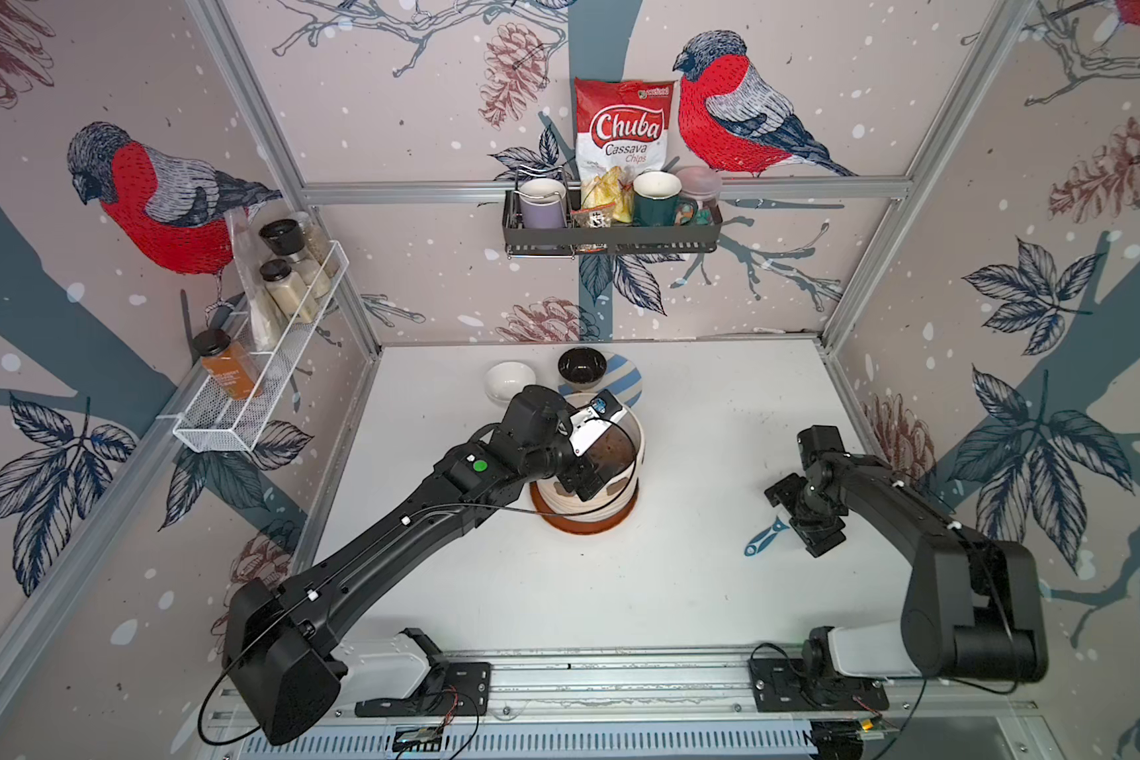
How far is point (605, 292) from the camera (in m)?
1.196
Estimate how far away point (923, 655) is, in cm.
45.1
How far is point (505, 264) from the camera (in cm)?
112.9
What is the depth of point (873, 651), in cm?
55.8
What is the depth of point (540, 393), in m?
0.592
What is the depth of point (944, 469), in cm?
89.9
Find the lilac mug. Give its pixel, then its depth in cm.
(543, 199), 80.0 cm
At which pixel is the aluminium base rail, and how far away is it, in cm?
(613, 684), 75.8 cm
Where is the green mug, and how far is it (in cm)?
(654, 200), 81.1 cm
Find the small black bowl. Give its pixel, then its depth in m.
(581, 366), 1.137 m
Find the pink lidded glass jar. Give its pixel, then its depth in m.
(705, 194), 0.850 m
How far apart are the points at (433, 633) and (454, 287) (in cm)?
74.1
